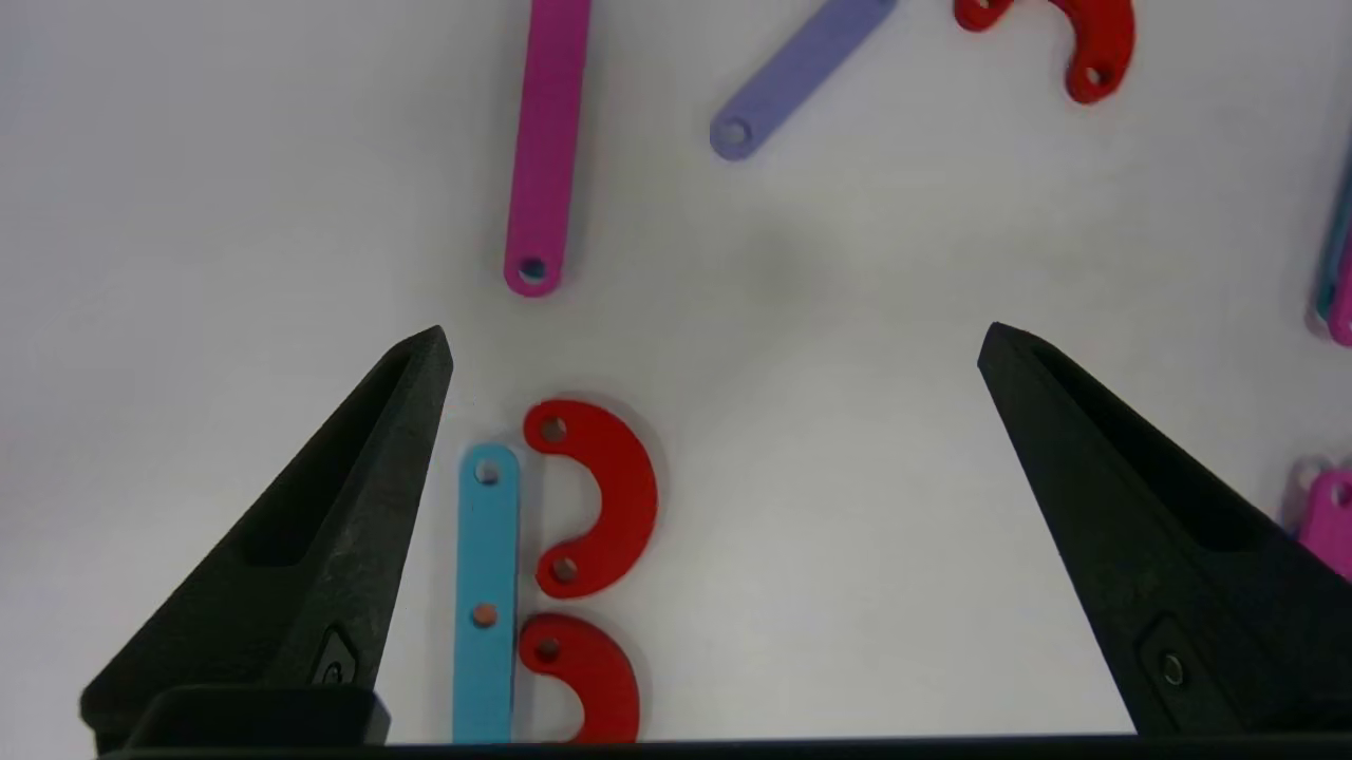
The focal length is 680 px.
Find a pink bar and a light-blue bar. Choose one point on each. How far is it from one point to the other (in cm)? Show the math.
Pink bar: at (548, 138), depth ≈ 23.0 cm
Light-blue bar: at (486, 591), depth ≈ 23.5 cm
Gap in the image plane ≈ 15.6 cm
Depth gap = 23.5 − 23.0 = 0.5 cm
Total distance = √(gap in the image plane² + depth gap²) = √(15.6² + 0.5²) = 15.6 cm
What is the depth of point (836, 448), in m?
0.25
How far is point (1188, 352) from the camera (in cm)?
26.0
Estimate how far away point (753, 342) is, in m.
0.25
